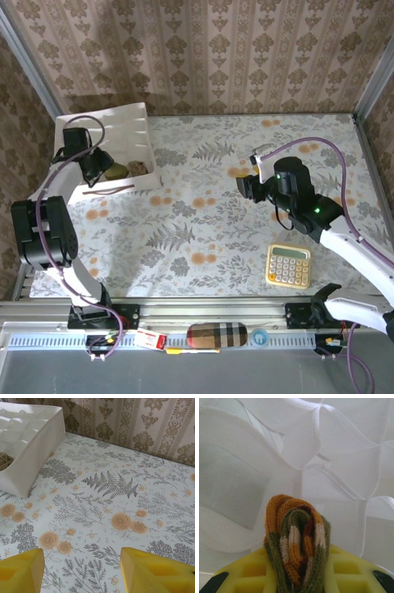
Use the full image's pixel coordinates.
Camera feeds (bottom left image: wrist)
fingertip-to-tan argyle sock at <0, 461> distance ... 37.8 centimeters
